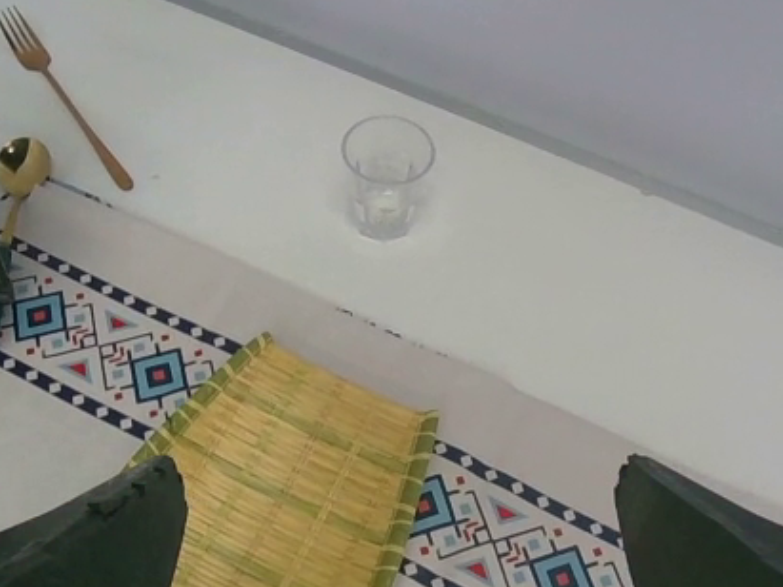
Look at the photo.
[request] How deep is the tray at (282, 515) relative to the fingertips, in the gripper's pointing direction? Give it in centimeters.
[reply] 14.0cm forward.
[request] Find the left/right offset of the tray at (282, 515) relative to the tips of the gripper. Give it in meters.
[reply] Looks like 0.074m left.
